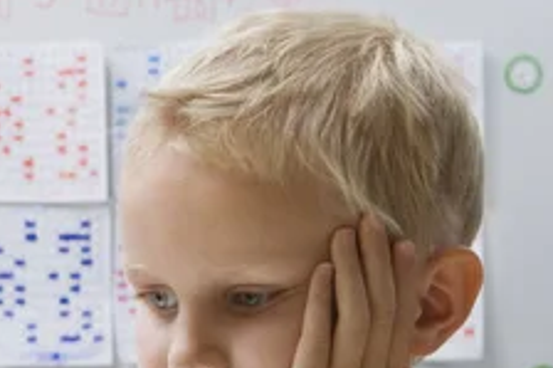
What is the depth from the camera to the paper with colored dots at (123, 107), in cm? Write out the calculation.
Edges: (192, 42), (112, 187)
Real size across the line of sight ≈ 22.8 cm
Apparent size = sqrt((192 - 112)^2 + (187 - 42)^2) = 166 px
Focal length ≈ 1720 px
Depth = focal length * real size / apparent size = 1720 * 22.8 / 166 = 236.2 cm
